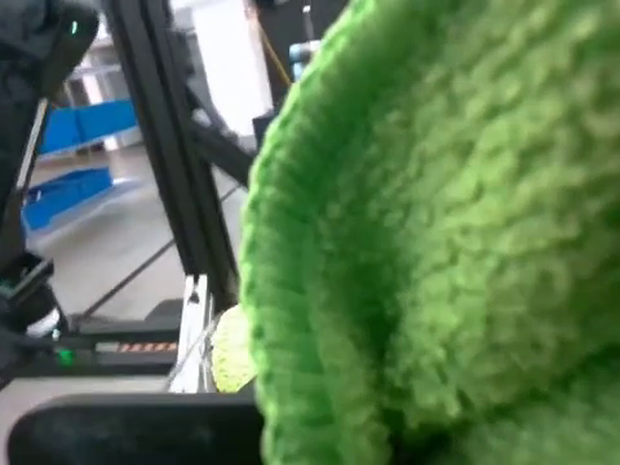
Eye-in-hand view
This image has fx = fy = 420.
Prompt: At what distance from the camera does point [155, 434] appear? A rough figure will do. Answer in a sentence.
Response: The depth is 4 cm.

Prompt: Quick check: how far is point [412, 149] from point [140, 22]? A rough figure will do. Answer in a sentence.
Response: They're about 28 cm apart.

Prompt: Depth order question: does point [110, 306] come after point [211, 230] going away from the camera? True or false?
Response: True

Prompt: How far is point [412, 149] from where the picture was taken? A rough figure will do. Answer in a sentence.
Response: It's roughly 6 cm from the lens.

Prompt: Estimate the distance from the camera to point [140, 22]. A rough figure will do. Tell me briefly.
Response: Approximately 28 cm.

